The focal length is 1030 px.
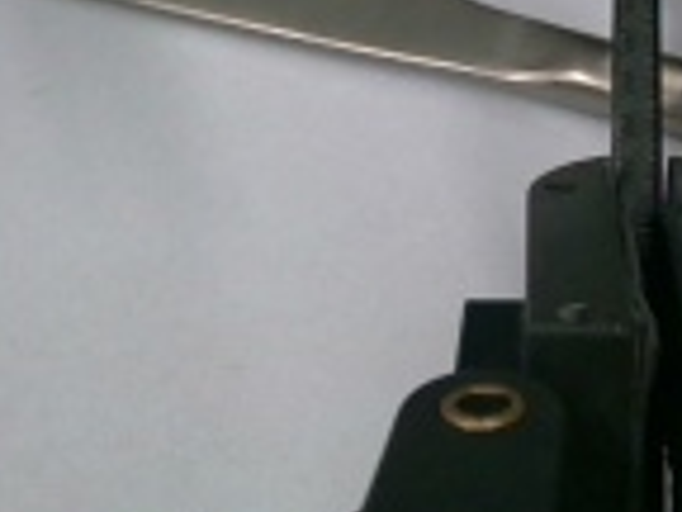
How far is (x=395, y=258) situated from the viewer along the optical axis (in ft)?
0.47

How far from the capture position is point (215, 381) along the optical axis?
0.14 m

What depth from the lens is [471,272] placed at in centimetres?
14.0

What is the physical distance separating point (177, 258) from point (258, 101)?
26 mm

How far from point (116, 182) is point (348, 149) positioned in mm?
34

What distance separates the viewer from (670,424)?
81 mm

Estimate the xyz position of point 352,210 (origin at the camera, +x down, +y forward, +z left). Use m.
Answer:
(-0.007, 0.148, -0.002)

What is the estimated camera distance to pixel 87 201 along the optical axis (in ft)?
0.52

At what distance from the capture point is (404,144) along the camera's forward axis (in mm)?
150

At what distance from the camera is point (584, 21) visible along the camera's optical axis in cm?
15.1

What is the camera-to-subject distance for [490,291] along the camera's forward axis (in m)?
0.14

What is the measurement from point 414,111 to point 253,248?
0.100ft

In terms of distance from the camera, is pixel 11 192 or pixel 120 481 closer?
pixel 120 481

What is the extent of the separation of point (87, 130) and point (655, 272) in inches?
3.92

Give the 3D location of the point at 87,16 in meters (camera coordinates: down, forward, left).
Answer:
(-0.038, 0.171, 0.039)

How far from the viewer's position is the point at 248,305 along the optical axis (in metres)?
0.15

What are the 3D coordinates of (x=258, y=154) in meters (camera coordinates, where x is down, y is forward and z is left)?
(-0.015, 0.155, 0.011)

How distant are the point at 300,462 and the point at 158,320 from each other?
0.095 feet

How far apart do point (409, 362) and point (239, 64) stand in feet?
0.18
